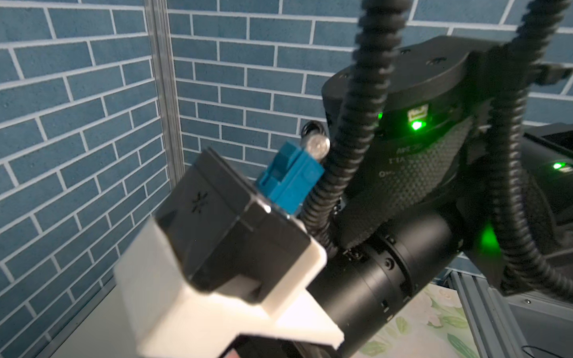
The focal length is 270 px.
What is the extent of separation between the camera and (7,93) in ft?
1.027

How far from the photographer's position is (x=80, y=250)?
17.86 inches

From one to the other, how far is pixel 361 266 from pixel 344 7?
0.482 meters

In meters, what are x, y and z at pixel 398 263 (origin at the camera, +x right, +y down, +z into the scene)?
(0.056, 0.041, 0.142)

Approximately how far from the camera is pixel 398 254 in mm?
141

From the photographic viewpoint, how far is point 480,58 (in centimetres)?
10.7

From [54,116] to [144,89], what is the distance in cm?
21.5

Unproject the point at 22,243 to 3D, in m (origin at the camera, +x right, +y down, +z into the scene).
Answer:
(-0.400, 0.090, 0.349)

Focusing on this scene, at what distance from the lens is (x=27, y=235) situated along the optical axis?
1.163 ft

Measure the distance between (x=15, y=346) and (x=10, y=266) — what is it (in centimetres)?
13.2

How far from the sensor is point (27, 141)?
0.341 metres

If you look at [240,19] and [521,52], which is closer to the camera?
[521,52]

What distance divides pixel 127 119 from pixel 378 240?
1.835ft

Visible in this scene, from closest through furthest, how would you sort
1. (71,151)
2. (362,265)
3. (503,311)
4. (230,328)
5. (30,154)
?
(230,328) → (362,265) → (30,154) → (71,151) → (503,311)

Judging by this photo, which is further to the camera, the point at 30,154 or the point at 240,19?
the point at 240,19

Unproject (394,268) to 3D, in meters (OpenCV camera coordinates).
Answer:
(0.054, 0.044, 0.141)

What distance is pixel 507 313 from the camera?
587mm

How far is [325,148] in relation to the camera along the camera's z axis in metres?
0.075

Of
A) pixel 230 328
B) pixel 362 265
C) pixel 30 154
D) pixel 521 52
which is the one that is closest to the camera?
pixel 230 328

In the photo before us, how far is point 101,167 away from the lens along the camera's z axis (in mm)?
476

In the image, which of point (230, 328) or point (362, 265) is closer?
point (230, 328)

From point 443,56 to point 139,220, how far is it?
2.216 feet

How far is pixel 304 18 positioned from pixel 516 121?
0.492 meters
